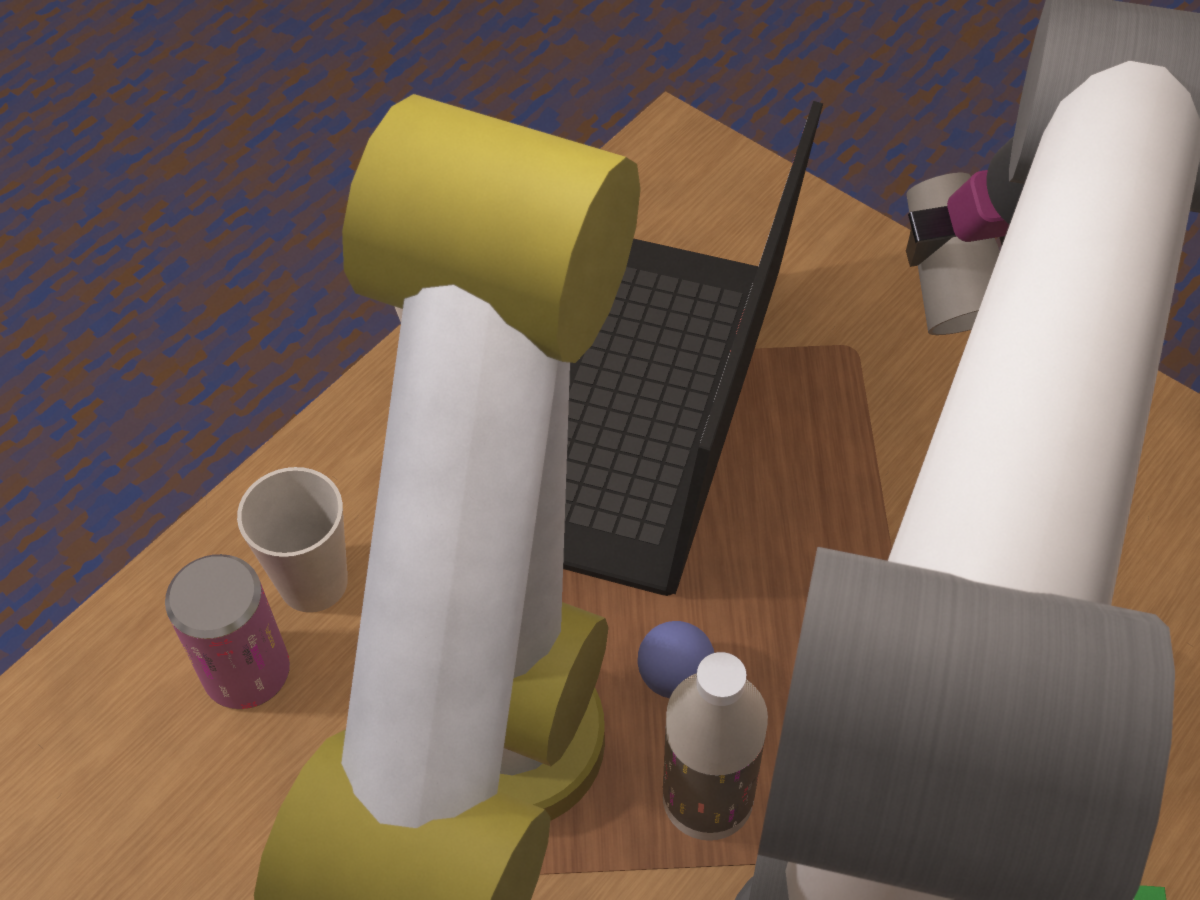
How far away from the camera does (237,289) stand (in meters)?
2.38

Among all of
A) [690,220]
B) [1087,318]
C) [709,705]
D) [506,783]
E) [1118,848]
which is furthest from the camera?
[690,220]

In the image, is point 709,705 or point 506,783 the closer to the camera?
point 709,705

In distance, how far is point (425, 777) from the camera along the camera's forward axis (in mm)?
748

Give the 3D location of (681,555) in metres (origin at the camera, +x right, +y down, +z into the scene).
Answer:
(0.060, 0.077, 1.173)

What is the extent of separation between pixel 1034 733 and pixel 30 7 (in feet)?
8.63

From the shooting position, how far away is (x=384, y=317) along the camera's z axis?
2342 mm

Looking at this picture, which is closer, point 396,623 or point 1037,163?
point 396,623

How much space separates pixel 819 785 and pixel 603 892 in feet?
2.08

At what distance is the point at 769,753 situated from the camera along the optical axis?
1160 mm

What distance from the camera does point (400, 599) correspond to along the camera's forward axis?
2.453ft

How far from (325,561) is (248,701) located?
11.8cm

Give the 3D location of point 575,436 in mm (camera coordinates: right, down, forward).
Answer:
(-20, -11, 1303)

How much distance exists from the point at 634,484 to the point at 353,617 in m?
0.24

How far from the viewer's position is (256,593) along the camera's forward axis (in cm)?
110.3

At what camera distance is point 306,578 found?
46.27 inches

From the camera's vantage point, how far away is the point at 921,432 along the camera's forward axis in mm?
1317
